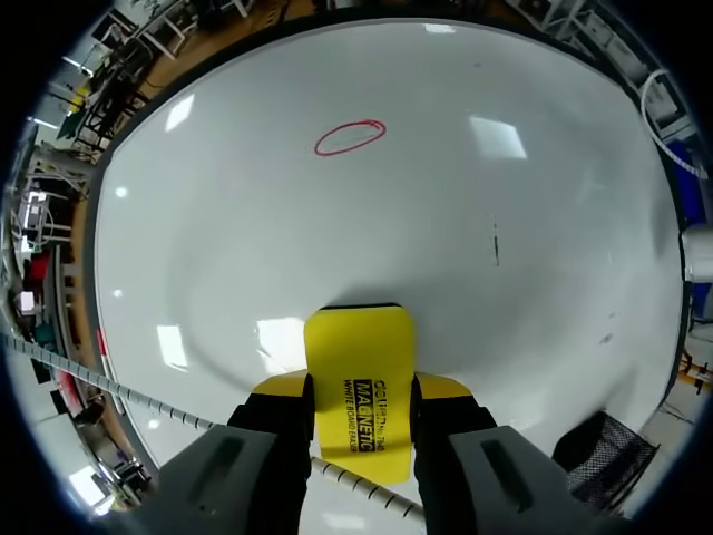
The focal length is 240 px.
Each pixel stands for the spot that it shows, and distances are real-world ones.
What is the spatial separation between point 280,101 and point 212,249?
119 millimetres

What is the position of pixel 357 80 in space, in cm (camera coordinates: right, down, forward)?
(-0.4, -13.9, 12.8)

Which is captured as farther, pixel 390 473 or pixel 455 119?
pixel 455 119

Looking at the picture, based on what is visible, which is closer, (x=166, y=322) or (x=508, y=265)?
(x=508, y=265)

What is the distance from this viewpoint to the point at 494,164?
120 millimetres

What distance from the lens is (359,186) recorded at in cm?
12.8

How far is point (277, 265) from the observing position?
0.13 m

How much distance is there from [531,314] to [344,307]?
114 mm

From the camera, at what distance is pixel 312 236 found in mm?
130

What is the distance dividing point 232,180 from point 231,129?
0.05 metres

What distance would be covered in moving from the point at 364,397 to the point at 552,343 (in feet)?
0.42

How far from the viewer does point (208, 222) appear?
0.453ft

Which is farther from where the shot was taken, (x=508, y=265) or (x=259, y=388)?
(x=508, y=265)

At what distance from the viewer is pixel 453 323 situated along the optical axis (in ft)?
0.40

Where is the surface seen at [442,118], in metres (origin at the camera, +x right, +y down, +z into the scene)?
(0.052, -0.100, 0.123)

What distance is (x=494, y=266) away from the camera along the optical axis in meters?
0.12

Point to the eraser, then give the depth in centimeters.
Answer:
(360, 381), 9.1 centimeters

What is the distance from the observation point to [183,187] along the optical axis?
0.467ft
